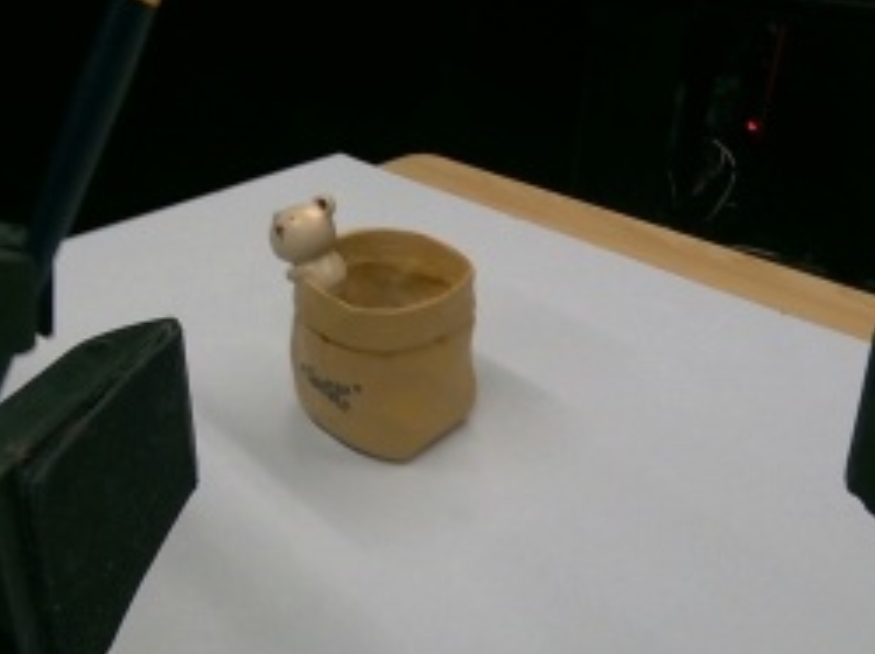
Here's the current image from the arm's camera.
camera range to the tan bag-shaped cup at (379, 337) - 29.3cm
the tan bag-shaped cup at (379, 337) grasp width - 7.6cm
